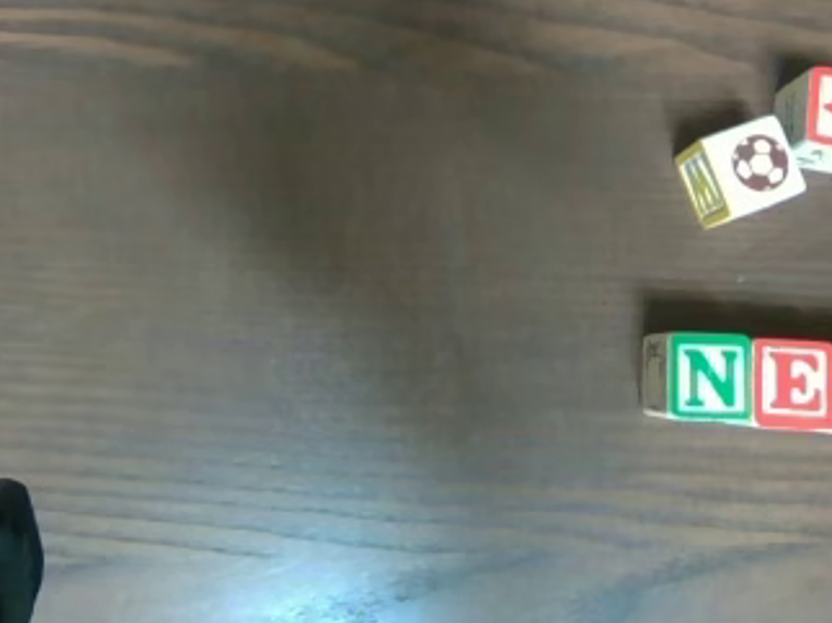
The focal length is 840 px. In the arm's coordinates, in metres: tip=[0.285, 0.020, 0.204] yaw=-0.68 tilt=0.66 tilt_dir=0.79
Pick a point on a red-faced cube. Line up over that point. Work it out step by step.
Red-faced cube: pixel (830, 102)
Spot straight below the gripper: (390, 442)
Offset right in the image ≈ 0.156 m
Offset up in the image ≈ 0.124 m
Image right, in the arm's axes = (cos(yaw), sin(yaw)) = (cos(-0.68), sin(-0.68)) = (0.778, -0.629)
Image up, in the arm's axes = (-sin(yaw), cos(yaw)) = (0.629, 0.778)
Move = offset right × image right + offset up × image up = 0.156 × (0.778, -0.629) + 0.124 × (0.629, 0.778) = (0.199, -0.002) m
New position = tip + move = (0.285, 0.020) + (0.199, -0.002) = (0.484, 0.018) m
Distance to move = √(0.199² + (-0.002)²) = 0.199 m
Already lined up (within 0.02 m)? 0.199 ≥ 0.02, so no
